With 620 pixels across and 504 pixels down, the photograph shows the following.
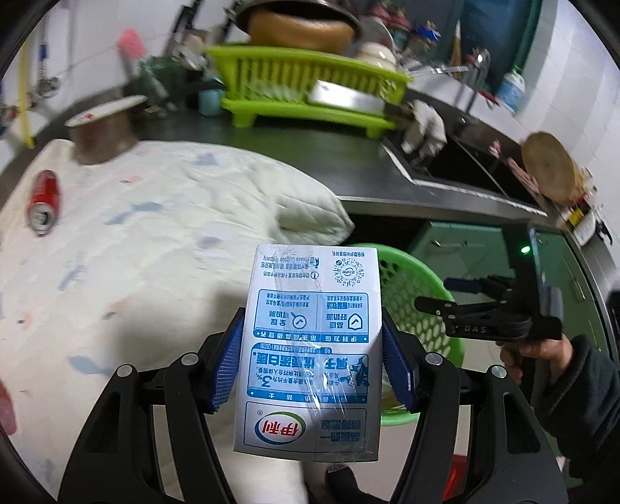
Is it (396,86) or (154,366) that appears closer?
(154,366)

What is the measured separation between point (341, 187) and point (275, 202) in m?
0.110

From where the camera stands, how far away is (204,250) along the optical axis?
23.1 cm

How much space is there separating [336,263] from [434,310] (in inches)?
6.58

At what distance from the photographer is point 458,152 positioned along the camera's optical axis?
0.642 meters

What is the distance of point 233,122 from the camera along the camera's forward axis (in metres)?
0.434

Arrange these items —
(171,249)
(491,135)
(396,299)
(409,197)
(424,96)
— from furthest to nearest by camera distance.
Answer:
(491,135) → (424,96) → (396,299) → (409,197) → (171,249)

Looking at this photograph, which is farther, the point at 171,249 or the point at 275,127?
the point at 275,127

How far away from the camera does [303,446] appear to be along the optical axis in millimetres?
73

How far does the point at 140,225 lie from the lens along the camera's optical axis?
0.233 m

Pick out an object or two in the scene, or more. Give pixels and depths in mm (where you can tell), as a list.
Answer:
- white quilt (155, 217): 245 mm
- milk carton (310, 349): 96 mm
- red can (43, 202)

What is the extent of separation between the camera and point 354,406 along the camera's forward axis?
0.270 feet

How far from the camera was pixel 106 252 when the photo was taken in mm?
201

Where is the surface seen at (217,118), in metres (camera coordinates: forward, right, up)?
(0.458, -0.218, 0.303)

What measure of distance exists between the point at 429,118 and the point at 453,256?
354 mm

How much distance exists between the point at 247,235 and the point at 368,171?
0.262m

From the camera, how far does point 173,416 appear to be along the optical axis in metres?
0.045

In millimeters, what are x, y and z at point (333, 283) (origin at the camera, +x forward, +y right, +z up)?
(111, 10, -15)
